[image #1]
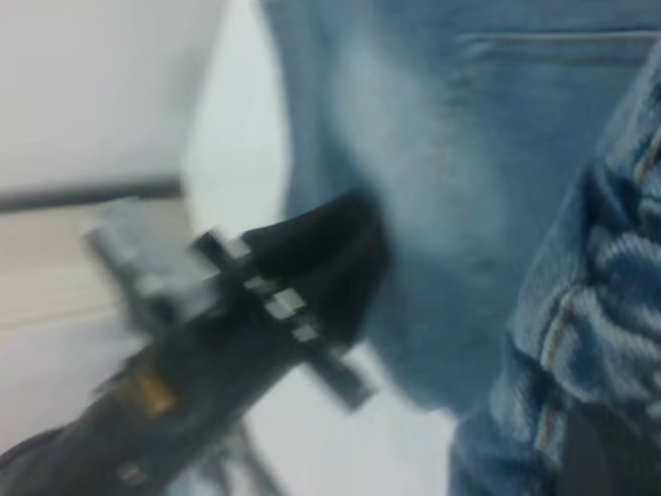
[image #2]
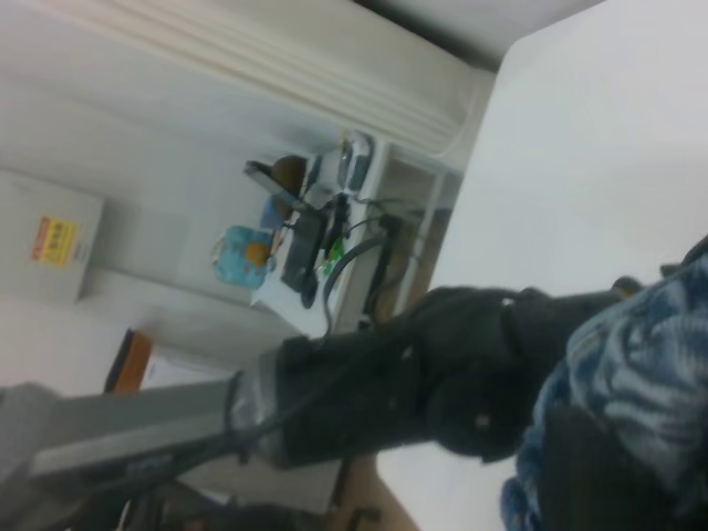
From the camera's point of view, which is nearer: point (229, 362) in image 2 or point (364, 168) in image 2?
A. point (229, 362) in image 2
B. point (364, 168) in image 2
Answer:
B
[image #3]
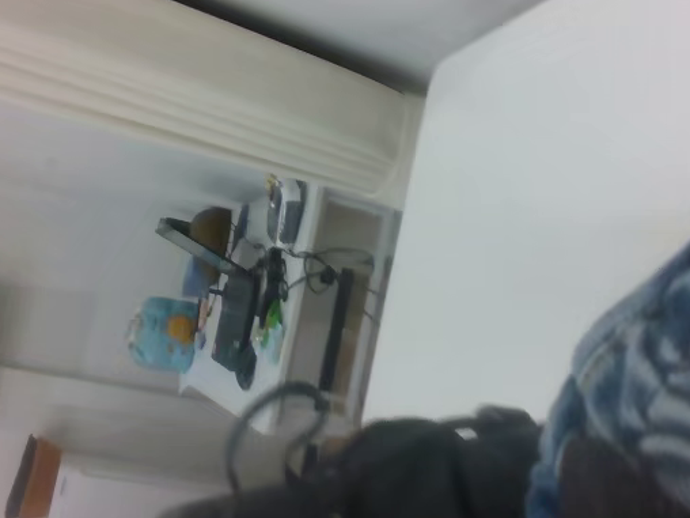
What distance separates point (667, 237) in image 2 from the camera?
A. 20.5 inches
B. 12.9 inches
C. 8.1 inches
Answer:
A
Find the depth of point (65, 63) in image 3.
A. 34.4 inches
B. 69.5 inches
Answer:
A
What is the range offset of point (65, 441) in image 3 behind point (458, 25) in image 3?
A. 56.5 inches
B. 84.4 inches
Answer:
B
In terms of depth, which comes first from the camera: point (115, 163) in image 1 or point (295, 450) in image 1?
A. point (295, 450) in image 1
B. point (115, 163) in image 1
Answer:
A
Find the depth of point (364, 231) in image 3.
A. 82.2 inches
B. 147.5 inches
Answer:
A
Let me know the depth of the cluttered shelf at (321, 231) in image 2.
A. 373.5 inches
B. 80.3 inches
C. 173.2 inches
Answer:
B
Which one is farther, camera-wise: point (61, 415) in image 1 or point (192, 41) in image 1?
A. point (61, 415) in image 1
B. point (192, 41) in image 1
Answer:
A
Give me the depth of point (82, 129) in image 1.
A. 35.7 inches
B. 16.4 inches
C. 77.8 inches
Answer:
A
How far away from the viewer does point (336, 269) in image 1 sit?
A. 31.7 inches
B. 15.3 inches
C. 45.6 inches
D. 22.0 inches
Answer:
B
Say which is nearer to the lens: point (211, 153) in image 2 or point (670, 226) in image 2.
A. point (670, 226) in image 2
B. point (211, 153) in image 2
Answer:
A
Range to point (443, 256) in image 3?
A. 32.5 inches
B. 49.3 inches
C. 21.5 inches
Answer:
A
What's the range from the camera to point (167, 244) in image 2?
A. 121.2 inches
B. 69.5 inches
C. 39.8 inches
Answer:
A
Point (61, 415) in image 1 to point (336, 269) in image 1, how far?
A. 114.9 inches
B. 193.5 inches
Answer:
A
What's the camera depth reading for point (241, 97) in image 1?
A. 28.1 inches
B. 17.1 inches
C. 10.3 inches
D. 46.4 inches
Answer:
A
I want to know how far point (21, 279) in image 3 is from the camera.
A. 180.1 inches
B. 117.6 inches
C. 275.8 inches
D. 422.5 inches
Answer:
B
